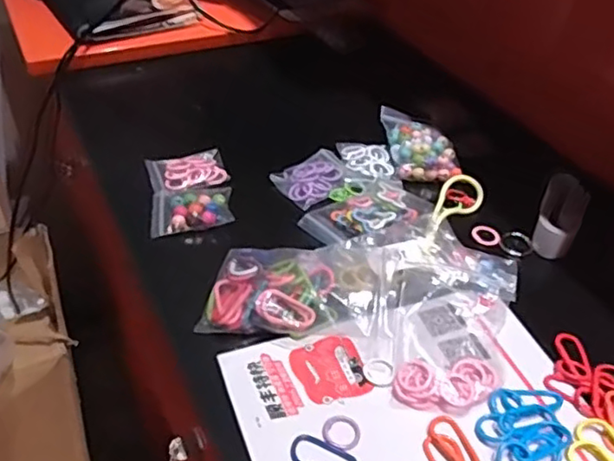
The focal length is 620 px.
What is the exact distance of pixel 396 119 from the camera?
2.270ft

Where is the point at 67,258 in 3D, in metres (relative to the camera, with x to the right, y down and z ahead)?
(-0.353, 0.041, 0.919)

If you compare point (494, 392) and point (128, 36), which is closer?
point (494, 392)

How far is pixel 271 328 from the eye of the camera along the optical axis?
481mm

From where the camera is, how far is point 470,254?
551 mm

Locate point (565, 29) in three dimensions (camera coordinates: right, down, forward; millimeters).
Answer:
(285, -221, 689)

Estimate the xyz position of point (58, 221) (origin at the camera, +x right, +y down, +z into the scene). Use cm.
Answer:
(-35.5, -1.3, 89.1)

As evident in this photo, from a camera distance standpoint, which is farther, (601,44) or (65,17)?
(65,17)

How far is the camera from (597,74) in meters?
0.658

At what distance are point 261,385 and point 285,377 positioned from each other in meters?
0.019

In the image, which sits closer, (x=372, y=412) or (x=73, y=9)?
(x=372, y=412)

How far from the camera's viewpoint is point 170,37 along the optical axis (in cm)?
82.6

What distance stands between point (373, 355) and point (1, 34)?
871 millimetres

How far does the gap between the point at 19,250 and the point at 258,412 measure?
45.2cm

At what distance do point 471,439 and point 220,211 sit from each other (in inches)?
11.62

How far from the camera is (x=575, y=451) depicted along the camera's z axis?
423 mm

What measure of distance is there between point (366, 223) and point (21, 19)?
1.872 feet

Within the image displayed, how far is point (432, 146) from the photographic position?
2.153 feet

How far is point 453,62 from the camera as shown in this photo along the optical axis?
2.702 feet

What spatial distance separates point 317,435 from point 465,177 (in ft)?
1.029

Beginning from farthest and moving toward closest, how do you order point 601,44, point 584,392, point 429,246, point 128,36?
point 128,36
point 601,44
point 429,246
point 584,392

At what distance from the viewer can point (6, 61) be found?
1.018 m

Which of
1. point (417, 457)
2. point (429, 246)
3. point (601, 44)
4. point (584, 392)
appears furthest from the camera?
point (601, 44)
